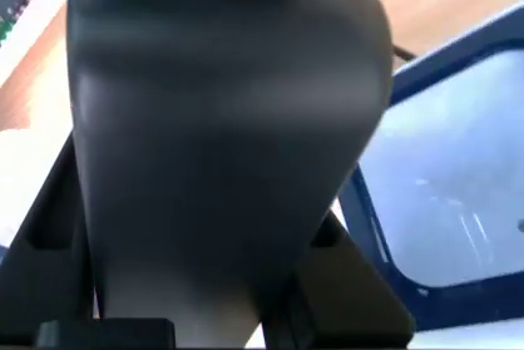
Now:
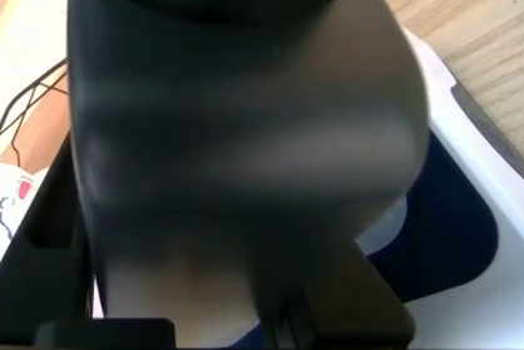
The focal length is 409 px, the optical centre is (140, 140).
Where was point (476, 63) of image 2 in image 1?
out of view
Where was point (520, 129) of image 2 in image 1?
out of view
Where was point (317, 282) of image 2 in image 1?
on the gripper
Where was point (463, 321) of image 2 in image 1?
out of view
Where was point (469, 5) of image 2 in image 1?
out of view
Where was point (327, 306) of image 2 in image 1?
on the gripper
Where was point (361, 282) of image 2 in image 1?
on the gripper
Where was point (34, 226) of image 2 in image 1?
on the gripper
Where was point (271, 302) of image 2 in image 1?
on the gripper
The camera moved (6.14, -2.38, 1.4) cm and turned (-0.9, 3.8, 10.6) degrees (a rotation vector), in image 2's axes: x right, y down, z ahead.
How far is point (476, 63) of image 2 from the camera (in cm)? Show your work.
In image 1: out of view, so can't triangulate
Depth: about 14.0 cm
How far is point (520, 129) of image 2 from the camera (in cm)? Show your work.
In image 1: out of view, so can't triangulate
Depth: about 12.5 cm
